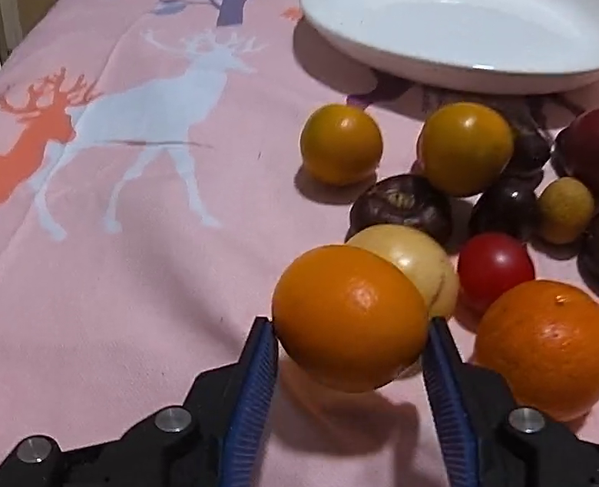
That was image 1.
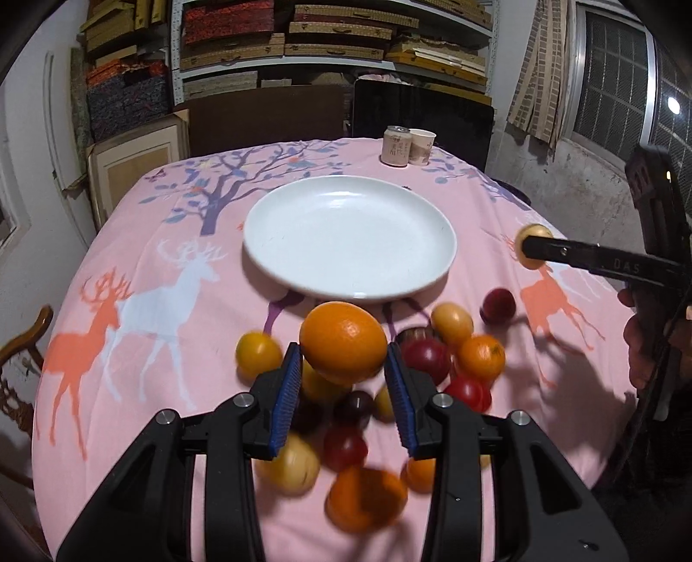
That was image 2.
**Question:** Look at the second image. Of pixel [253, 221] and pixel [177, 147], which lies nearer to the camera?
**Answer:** pixel [253, 221]

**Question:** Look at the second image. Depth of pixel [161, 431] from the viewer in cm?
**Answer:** 5.4

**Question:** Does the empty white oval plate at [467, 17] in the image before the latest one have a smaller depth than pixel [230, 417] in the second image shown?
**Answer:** no

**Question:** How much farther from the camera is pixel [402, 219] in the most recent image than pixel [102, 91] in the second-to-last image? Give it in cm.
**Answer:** 7.1

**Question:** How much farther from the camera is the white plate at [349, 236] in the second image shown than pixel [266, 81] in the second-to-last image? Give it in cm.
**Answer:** 4.5

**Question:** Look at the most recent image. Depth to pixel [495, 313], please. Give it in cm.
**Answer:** 23.8

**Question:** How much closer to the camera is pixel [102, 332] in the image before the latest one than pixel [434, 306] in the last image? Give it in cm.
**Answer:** 9.4

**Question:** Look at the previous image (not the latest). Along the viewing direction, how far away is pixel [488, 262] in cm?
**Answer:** 15.6

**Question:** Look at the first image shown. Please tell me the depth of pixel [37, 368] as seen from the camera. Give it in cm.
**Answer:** 16.1

